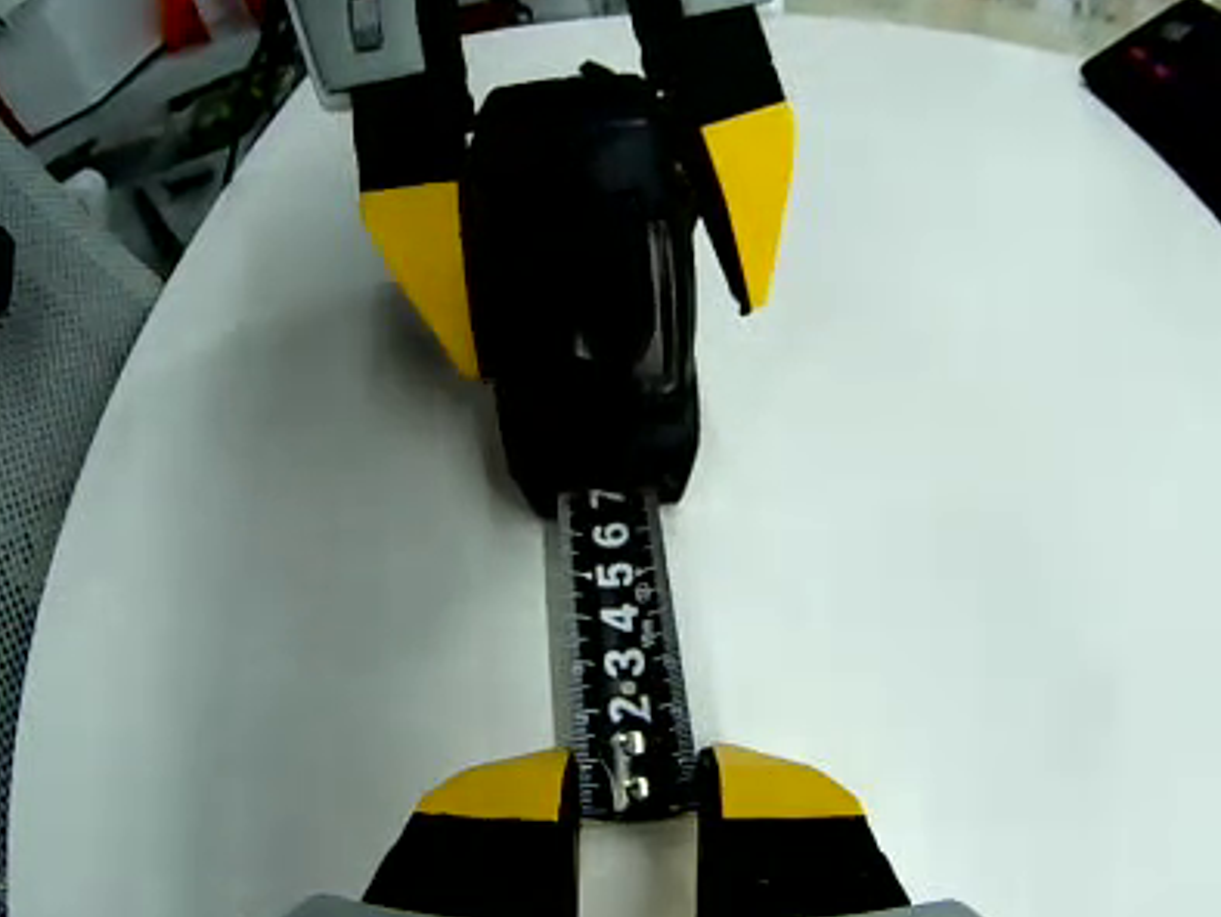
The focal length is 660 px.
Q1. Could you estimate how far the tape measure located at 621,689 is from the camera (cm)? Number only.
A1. 12.3

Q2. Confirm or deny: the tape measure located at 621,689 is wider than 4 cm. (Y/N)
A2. N

